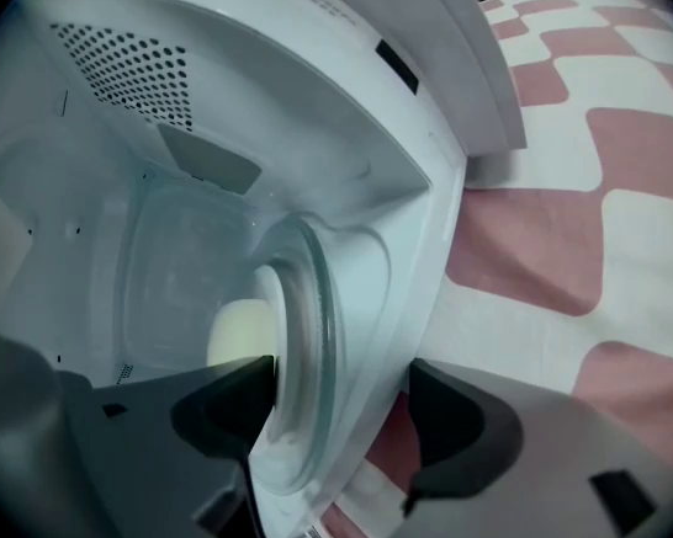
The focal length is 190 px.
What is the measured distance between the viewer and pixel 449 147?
2.73 inches

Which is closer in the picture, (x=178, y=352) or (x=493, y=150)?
(x=493, y=150)

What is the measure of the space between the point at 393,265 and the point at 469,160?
10.2 centimetres

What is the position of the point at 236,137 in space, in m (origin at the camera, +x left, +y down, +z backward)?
(0.050, -0.066, -0.076)

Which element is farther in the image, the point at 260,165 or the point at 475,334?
the point at 260,165

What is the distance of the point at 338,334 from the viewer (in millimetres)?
90

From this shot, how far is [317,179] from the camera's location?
9.5 cm

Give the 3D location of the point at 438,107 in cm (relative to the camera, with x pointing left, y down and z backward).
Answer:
(-4.4, -7.2, -6.0)

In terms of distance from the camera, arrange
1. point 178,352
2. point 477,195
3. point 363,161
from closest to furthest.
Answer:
1. point 363,161
2. point 477,195
3. point 178,352

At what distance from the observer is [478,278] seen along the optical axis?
0.278 ft

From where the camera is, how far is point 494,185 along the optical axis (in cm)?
8.6

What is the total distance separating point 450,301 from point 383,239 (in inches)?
2.17

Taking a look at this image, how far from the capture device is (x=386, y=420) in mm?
97

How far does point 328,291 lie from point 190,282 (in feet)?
0.784

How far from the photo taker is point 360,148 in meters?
0.059

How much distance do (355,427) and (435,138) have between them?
132mm

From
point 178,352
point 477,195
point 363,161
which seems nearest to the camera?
point 363,161

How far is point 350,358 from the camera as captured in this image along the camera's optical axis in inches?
3.17

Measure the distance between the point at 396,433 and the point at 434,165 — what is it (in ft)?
0.482

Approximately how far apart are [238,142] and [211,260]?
20.9 cm

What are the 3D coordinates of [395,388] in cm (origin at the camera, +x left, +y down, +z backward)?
(-3.3, 6.8, -9.3)

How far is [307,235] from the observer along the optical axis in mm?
123

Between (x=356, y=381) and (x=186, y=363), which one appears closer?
(x=356, y=381)
